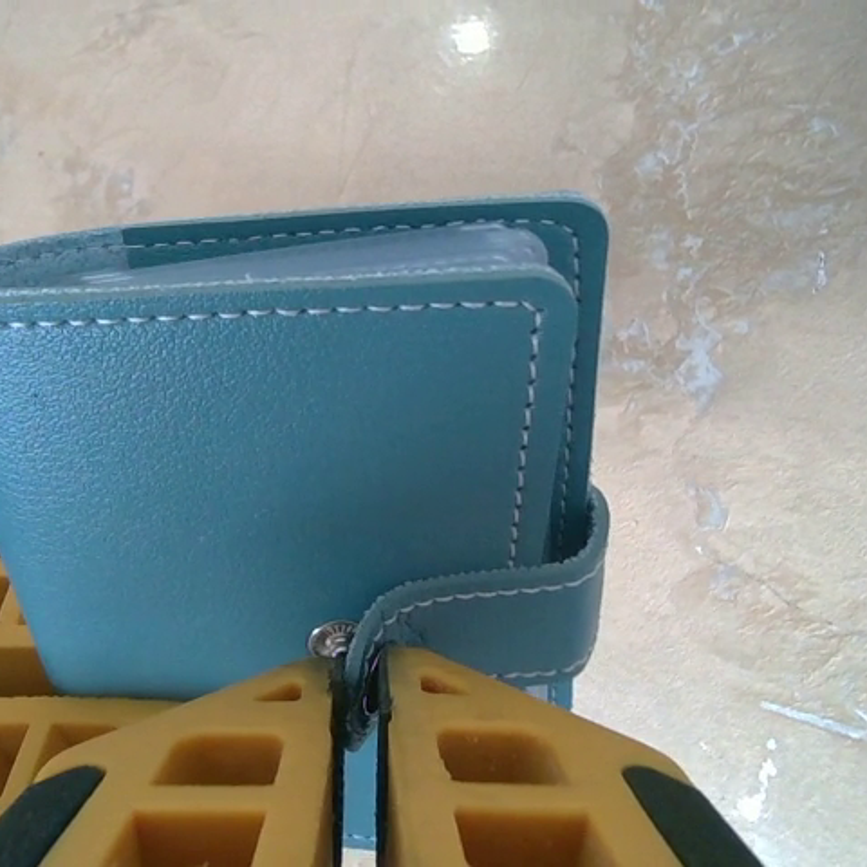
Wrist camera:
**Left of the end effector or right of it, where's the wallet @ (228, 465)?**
left

